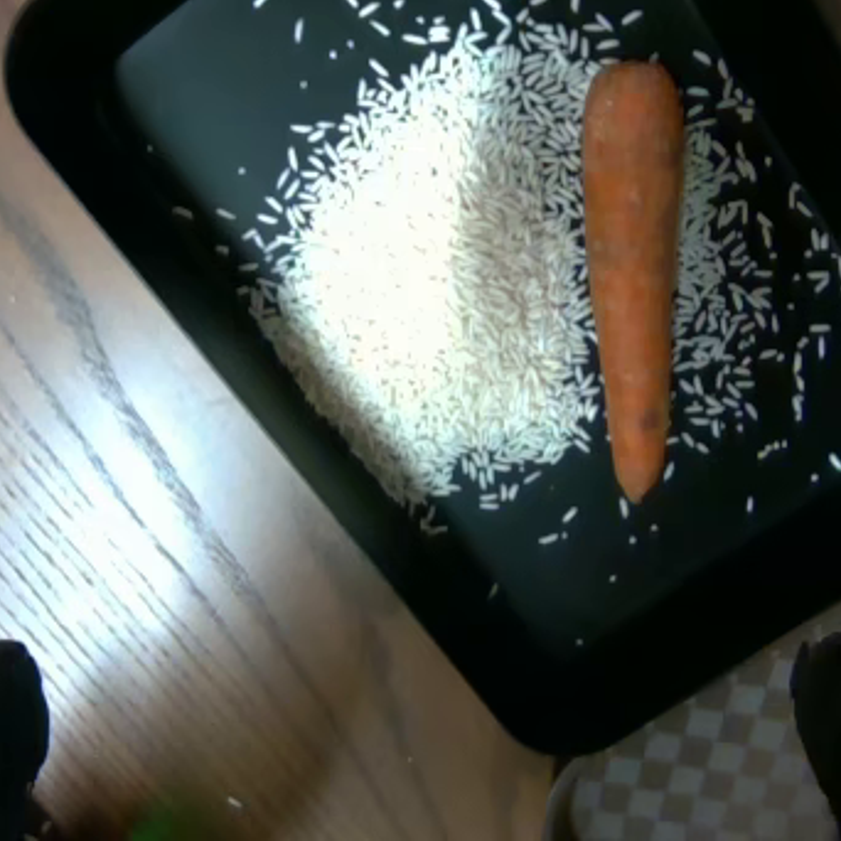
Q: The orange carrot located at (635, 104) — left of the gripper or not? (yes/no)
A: No
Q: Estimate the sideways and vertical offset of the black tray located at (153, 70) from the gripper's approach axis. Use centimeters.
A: To center the black tray located at (153, 70) on the tool axis, the gripper moves 7.8cm to the left and 5.6cm up.
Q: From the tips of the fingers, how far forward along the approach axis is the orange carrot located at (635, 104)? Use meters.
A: Moving straight along its axis, the tool tip reaches the level of the orange carrot located at (635, 104) after 0.159m.
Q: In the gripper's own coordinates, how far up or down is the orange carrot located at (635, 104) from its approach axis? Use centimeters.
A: The gripper's vertical error to the orange carrot located at (635, 104), expressed in its own frame, is 4.9cm up.
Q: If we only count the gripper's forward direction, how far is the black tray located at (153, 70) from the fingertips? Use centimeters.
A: Along the tool axis, the black tray located at (153, 70) sits beyond the tool tip by 18.6cm.
